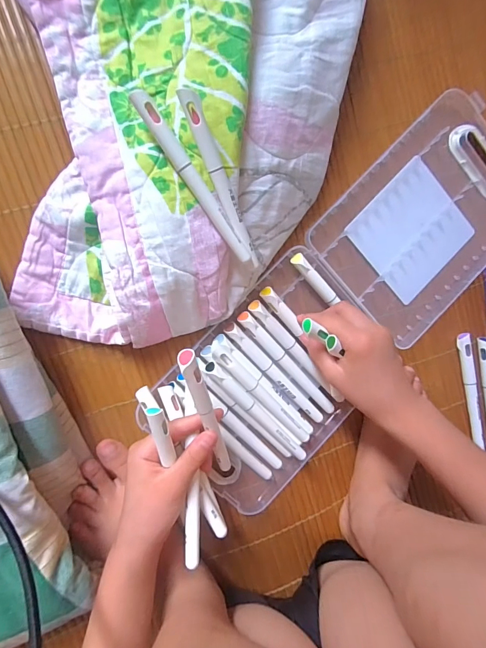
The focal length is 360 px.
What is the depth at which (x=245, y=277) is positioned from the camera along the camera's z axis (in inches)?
12.34

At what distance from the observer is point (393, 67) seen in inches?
13.67

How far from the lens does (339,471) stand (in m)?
0.385

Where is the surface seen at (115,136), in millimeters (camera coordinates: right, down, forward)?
(-91, -134, 259)

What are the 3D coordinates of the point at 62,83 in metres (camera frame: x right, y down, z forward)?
(-0.128, -0.170, 0.256)

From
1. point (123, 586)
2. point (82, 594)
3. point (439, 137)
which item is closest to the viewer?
point (123, 586)

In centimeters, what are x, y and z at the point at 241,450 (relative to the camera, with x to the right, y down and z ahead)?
(-0.2, 11.8, 33.8)

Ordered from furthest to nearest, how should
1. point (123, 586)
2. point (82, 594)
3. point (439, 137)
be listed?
point (439, 137) → point (82, 594) → point (123, 586)

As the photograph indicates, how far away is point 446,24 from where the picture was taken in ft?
1.169

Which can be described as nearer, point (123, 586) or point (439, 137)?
point (123, 586)

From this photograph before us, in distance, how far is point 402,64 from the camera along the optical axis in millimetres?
350

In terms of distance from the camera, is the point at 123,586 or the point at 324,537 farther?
the point at 324,537

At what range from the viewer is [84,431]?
1.062 feet

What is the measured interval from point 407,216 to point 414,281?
6.6 cm

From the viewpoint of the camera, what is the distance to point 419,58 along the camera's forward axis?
353mm

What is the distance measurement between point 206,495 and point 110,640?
0.105 metres

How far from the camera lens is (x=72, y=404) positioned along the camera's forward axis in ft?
1.051

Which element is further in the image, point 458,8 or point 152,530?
point 458,8

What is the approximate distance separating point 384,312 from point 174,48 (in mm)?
289

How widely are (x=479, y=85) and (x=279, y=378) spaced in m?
0.357

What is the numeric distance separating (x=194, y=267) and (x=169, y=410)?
0.388ft

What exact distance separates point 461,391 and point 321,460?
0.563 feet

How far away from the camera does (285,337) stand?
333mm
